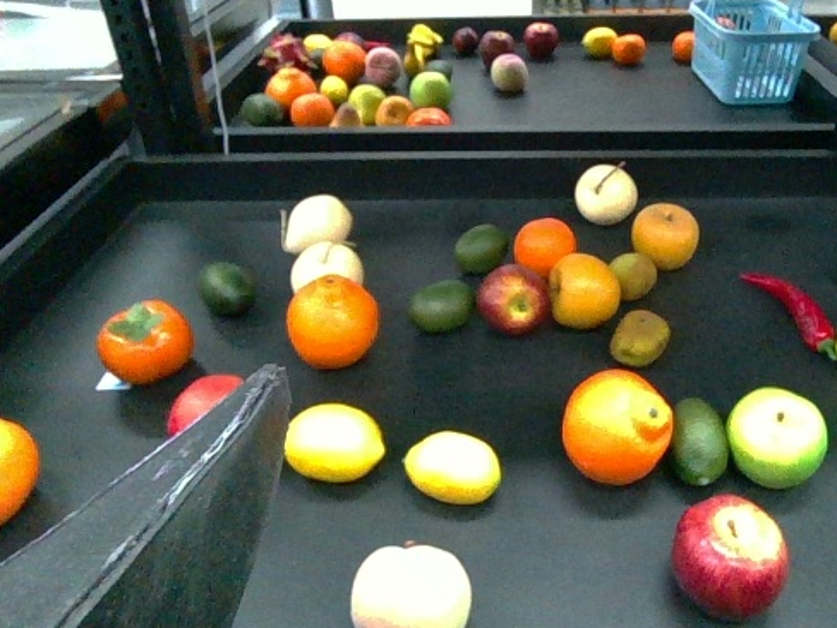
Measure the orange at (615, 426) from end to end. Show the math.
True span: about 9.6 cm
Edge pixels: (576, 466), (655, 387)
Span in the image = sqrt((655 - 576)^2 + (466 - 387)^2) = 112 px
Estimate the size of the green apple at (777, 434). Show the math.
True span: about 8.6 cm
Edge pixels: (777, 388), (777, 488)
Span in the image = 488 - 388 = 100 px
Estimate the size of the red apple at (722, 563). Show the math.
True span: about 8.2 cm
Edge pixels: (689, 597), (769, 517)
Span in the image = sqrt((769 - 689)^2 + (597 - 517)^2) = 113 px
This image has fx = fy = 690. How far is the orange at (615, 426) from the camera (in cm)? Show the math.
Distance from the camera = focal length * true span / span in the image = 690 * 9.6 / 112 = 59.1 cm
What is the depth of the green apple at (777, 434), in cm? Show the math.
Distance from the camera = focal length * true span / span in the image = 690 * 8.6 / 100 = 59.3 cm
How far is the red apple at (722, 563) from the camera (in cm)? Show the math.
Distance from the camera = focal length * true span / span in the image = 690 * 8.2 / 113 = 50.1 cm
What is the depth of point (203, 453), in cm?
7.8
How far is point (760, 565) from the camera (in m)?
0.472
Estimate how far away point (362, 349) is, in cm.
72.2
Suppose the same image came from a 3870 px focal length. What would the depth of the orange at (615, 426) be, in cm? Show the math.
Distance from the camera = focal length * true span / span in the image = 3870 * 9.6 / 112 = 331.7 cm
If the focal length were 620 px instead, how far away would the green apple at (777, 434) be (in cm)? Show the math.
Distance from the camera = focal length * true span / span in the image = 620 * 8.6 / 100 = 53.3 cm
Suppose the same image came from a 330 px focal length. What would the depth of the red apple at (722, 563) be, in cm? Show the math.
Distance from the camera = focal length * true span / span in the image = 330 * 8.2 / 113 = 23.9 cm
